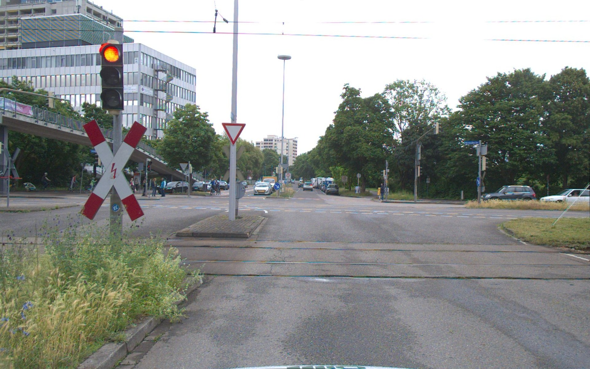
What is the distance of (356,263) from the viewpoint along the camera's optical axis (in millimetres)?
9751

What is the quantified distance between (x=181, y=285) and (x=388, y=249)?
6.32 m

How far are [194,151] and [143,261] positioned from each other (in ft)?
151

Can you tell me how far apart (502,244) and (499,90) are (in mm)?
45739

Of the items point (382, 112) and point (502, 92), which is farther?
point (382, 112)

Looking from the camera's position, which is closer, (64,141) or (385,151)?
(64,141)

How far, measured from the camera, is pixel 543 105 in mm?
53130

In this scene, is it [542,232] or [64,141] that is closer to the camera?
[542,232]

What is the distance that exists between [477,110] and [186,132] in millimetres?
31073

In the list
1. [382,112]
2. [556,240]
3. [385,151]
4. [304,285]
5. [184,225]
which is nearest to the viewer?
[304,285]

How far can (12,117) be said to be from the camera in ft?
116

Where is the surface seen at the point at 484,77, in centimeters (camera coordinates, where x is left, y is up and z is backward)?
(-2128, 1134, -5707)

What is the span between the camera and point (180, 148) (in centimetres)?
5084

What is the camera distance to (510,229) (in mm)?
15761

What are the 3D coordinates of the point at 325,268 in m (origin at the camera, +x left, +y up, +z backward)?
(-0.48, -1.50, -9.02)

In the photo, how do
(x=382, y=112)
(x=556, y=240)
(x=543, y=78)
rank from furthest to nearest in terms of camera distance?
(x=382, y=112) > (x=543, y=78) > (x=556, y=240)

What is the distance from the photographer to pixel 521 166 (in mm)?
50593

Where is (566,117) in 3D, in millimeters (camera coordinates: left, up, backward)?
(-27174, 6251, -50514)

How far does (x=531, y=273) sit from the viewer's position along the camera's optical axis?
891cm

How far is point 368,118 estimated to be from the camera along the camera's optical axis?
216ft

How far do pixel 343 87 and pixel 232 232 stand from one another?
56.0m

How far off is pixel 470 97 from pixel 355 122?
54.0ft

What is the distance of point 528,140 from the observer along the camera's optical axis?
50.6 m
